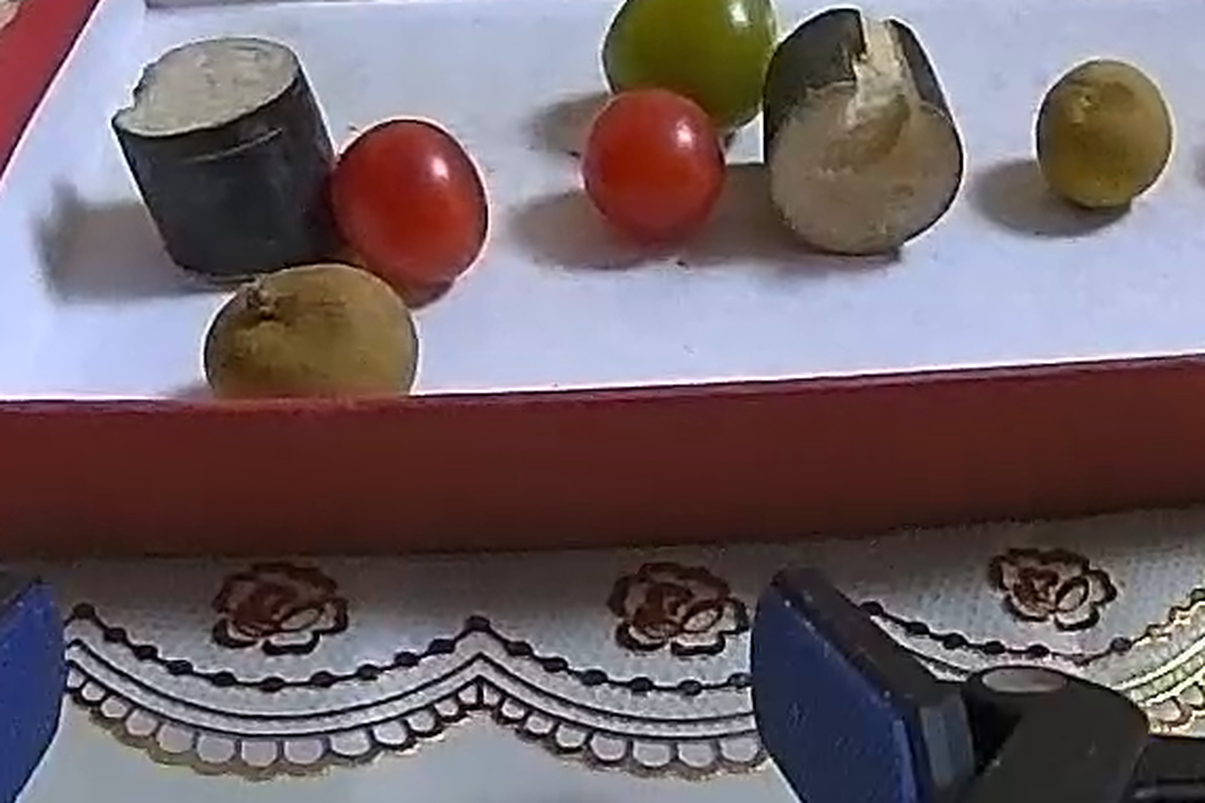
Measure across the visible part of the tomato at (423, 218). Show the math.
Real size ≈ 2.9 cm
Opposite edges: (348, 143), (471, 266)
Apparent size = √((471 − 348)² + (266 − 143)²) = 174 px
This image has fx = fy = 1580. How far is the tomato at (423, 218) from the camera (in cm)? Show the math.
Distance from the camera = focal length × real size / apparent size = 1580 × 2.9 / 174 = 26.3 cm
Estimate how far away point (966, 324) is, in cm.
25.6
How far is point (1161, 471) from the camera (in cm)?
20.7
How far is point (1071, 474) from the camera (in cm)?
20.6
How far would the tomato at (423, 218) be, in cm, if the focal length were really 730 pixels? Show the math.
Distance from the camera = focal length × real size / apparent size = 730 × 2.9 / 174 = 12.2 cm
